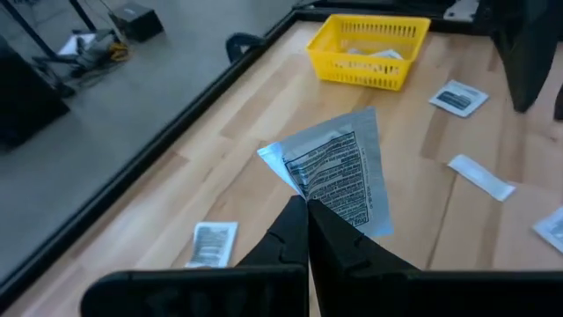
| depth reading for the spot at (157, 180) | 14.9 in. |
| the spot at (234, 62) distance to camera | 19.9 in. |
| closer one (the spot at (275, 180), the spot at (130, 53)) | The spot at (275, 180). |
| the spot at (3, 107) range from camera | 74.0 in. |
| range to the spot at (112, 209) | 14.3 in. |
